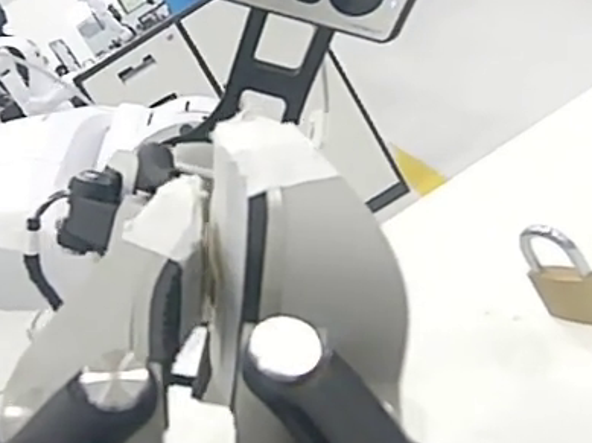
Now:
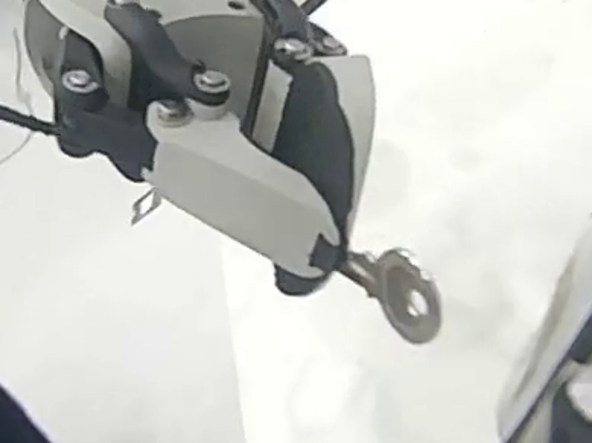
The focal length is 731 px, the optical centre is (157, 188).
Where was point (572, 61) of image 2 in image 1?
[520, 375]
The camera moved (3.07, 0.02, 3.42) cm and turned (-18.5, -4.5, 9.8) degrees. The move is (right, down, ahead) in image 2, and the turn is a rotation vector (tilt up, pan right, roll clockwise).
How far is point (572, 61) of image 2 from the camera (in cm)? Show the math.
Same point in image 1: (520, 375)
Lens distortion: too large to triangulate
Depth by eye ≈ 34.6 cm
